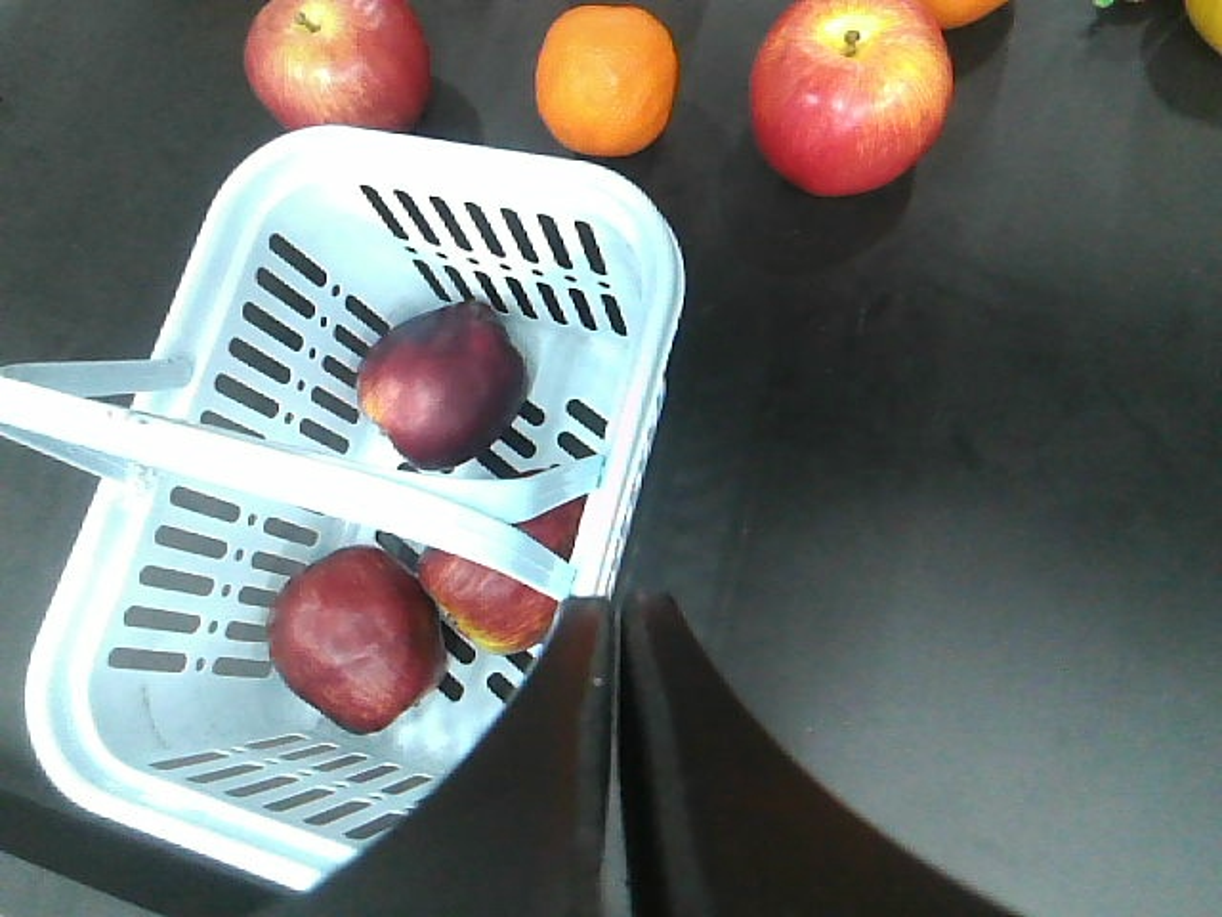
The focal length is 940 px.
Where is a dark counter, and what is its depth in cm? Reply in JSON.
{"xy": [955, 575], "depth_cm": 44.6}
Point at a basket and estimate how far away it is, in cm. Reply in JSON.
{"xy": [231, 805], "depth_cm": 34.9}
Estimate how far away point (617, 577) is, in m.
0.470
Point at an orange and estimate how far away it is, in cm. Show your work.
Location: (606, 79)
Edges: (533, 81), (678, 81)
Size in pixels = 678 - 533 = 145 px
Physical size ≈ 7.8 cm
Depth = focal length * physical size / size in pixels = 940 * 7.8 / 145 = 50.6 cm
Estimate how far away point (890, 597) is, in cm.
44.8
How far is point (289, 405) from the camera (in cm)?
45.5
